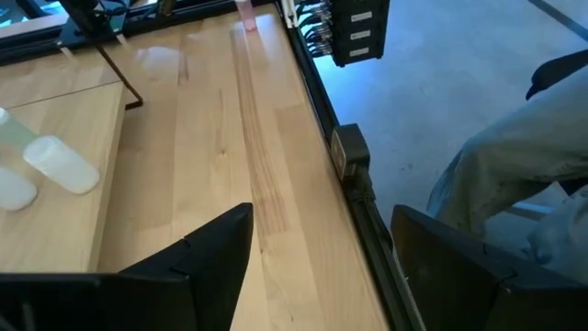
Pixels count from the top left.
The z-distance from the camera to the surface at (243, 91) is 44.6 cm.
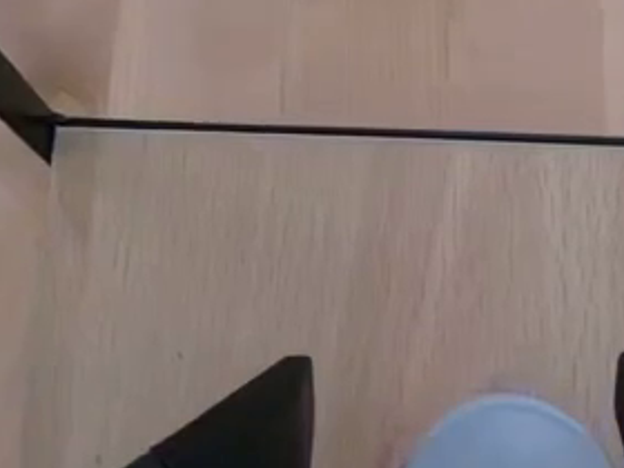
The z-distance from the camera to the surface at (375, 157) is 15.7 cm.
